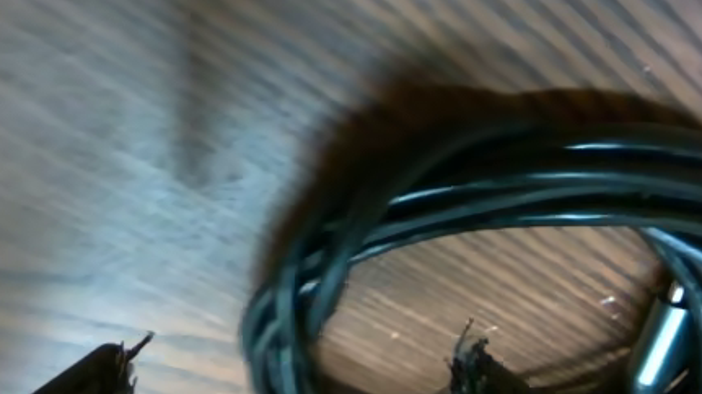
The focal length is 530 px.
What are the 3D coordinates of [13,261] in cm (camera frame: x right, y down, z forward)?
(-8.5, 1.6, 12.6)

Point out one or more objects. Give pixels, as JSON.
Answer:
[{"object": "cables", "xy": [539, 202]}]

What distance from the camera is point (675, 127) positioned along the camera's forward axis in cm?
9.5

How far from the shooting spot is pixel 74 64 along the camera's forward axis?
9.3cm

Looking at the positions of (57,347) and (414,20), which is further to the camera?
(57,347)

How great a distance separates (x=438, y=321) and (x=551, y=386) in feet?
0.143

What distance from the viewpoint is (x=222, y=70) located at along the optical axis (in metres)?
0.094

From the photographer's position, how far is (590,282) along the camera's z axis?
0.427 ft

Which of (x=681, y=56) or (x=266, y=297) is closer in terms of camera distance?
(x=681, y=56)

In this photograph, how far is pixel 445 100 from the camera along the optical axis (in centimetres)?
9.9

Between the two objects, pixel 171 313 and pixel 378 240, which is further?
pixel 171 313

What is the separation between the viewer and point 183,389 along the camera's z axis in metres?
0.162

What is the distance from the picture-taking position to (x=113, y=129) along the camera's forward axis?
0.333 ft

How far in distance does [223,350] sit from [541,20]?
115 millimetres

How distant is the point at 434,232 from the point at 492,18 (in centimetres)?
3.8

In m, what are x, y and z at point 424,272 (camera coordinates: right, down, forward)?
(0.017, 0.018, 0.128)

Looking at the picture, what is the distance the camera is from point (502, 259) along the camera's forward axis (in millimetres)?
125

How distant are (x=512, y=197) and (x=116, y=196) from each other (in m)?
0.081
